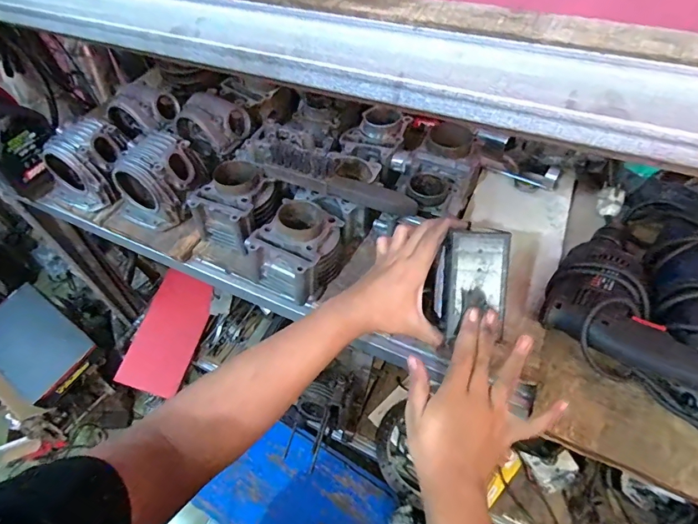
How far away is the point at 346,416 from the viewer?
90.1 centimetres

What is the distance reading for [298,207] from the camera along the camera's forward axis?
581 mm

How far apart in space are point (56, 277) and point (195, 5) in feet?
6.64

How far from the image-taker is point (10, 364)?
135.8cm

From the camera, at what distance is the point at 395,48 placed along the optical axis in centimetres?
23.9

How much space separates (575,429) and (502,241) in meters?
0.23

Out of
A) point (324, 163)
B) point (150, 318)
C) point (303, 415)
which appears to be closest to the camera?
point (324, 163)

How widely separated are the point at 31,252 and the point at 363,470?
5.802 ft

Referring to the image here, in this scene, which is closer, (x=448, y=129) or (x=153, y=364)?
(x=448, y=129)

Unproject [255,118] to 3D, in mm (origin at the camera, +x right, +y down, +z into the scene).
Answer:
(-181, -273, 772)

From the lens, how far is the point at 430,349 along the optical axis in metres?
0.55

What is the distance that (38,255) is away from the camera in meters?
1.75

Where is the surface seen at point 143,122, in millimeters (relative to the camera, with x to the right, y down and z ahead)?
(-371, -250, 713)

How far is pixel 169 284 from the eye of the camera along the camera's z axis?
45.53 inches

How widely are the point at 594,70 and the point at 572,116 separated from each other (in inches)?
0.95

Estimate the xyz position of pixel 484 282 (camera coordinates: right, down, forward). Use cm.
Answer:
(13.7, 2.1, 43.5)

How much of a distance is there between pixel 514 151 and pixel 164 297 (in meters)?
0.97

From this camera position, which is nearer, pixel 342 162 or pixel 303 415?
pixel 342 162

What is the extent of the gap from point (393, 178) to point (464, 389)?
16.36 inches

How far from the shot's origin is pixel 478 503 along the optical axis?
1.264 ft

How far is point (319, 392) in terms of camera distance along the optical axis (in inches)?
34.11

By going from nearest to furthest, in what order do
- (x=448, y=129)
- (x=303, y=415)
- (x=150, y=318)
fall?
1. (x=448, y=129)
2. (x=303, y=415)
3. (x=150, y=318)
